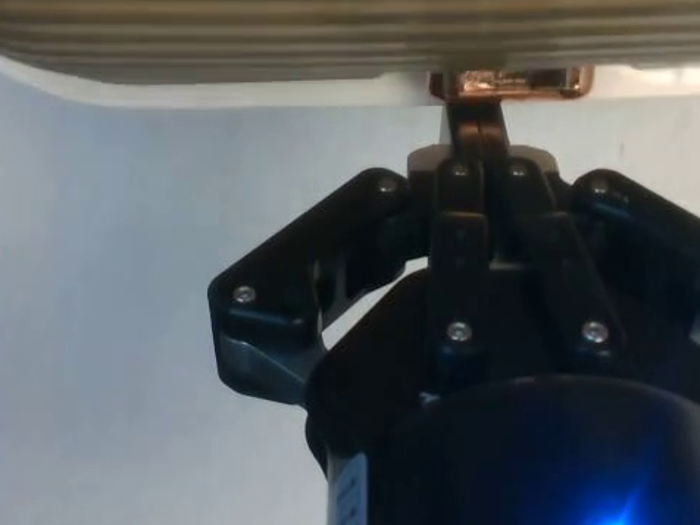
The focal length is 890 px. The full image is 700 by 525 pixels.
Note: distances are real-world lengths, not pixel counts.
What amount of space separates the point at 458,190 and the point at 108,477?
1.319ft

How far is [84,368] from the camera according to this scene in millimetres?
483

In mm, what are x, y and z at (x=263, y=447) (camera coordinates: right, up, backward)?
(-48, -104, -502)

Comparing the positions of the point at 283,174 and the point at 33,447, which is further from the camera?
the point at 33,447

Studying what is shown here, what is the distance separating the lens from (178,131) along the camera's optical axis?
0.420 meters

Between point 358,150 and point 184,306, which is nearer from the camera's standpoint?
point 358,150

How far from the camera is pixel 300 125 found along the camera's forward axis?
41.5 centimetres

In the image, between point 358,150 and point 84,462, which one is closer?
point 358,150

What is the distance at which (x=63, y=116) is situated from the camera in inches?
16.57

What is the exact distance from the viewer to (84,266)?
45.6cm

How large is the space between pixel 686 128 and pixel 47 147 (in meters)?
0.296

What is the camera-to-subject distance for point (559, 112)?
1.326 feet

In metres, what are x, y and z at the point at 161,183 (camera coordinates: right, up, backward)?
(-0.092, 0.038, -0.432)

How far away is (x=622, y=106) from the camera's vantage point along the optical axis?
1.319 ft

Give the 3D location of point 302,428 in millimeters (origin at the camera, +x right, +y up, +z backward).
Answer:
(-26, -92, -494)

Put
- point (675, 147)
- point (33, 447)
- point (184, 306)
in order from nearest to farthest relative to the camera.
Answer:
point (675, 147)
point (184, 306)
point (33, 447)

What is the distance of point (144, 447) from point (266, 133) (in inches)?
7.99

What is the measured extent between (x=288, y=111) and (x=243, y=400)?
16.7 centimetres

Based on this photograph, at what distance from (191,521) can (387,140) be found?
0.263 meters

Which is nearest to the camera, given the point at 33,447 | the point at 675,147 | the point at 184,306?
the point at 675,147

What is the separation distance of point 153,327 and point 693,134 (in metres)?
0.280

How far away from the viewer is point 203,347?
473mm

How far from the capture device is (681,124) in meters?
0.404
